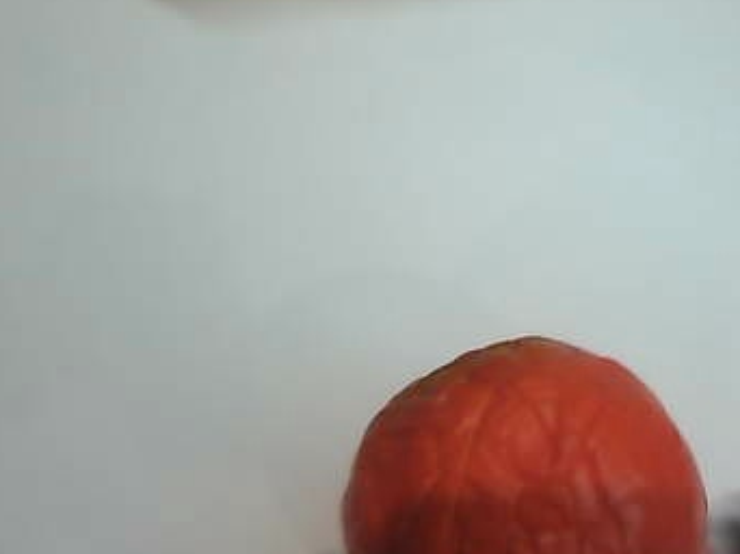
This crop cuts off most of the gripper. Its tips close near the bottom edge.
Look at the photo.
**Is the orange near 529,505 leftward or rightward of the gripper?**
I'd say right.

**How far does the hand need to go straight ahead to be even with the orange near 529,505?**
I'd say 54 mm.

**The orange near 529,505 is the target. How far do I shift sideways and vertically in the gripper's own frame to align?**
Move the gripper 22 mm to the right and 62 mm down.

